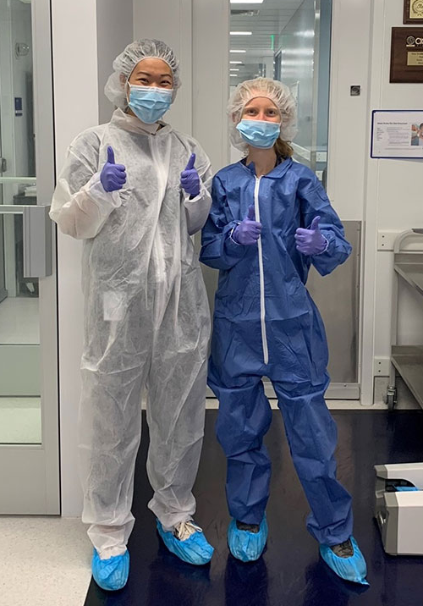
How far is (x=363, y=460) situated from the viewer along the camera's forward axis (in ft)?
9.48

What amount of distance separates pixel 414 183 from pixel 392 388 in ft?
3.08

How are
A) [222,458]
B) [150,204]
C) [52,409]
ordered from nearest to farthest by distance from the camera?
[150,204] → [52,409] → [222,458]

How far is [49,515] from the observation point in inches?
98.4

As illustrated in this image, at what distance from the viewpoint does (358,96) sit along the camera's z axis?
132 inches

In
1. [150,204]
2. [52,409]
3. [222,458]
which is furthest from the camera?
[222,458]

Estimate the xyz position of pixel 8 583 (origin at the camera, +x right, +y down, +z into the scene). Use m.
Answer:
(-0.58, 0.80, 2.12)

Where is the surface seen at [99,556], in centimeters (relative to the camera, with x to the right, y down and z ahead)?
(-32, 72, 211)

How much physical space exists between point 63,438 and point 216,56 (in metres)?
1.88

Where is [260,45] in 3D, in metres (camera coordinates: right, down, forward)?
(0.22, -1.17, 3.38)

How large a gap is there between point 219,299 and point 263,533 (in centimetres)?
73

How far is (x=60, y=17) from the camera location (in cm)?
224

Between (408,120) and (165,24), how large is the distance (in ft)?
3.80

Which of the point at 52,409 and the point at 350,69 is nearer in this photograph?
the point at 52,409

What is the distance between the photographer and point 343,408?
347cm

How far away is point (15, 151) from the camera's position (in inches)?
93.5

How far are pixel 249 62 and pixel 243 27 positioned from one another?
6.1 inches

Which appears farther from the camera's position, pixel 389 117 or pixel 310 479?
pixel 389 117

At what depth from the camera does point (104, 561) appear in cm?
208

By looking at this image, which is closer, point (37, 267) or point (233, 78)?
point (37, 267)

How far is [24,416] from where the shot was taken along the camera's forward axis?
251cm

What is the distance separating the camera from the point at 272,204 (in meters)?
2.08

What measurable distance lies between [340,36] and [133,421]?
2099 millimetres
